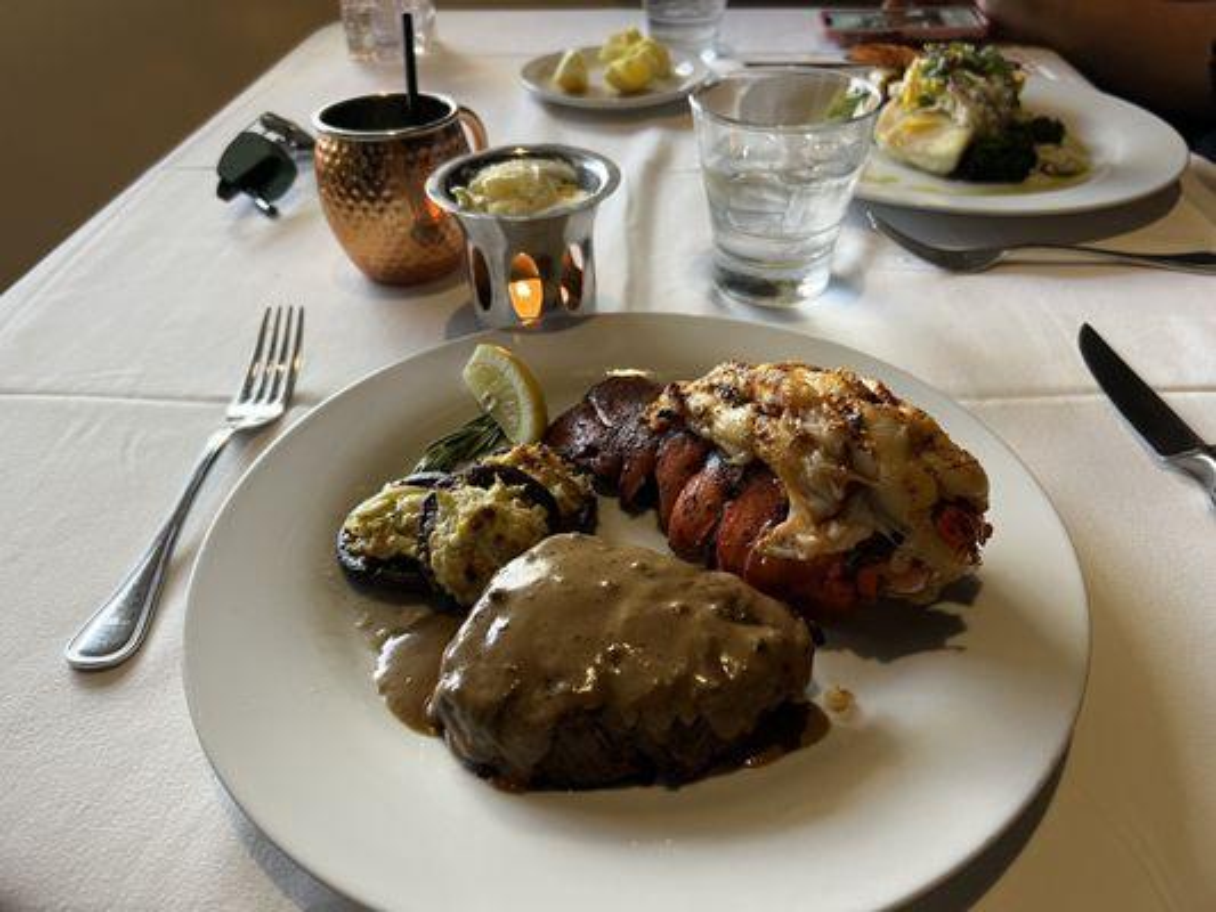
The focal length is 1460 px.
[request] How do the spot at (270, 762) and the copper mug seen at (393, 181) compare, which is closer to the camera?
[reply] spot at (270, 762)
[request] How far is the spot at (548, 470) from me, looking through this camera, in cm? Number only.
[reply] 62.4
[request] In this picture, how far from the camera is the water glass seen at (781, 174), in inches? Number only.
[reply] 29.6
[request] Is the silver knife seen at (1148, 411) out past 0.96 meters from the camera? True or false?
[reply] False
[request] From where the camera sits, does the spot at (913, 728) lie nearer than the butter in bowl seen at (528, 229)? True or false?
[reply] True
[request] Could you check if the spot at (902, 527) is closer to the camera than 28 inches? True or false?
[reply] True
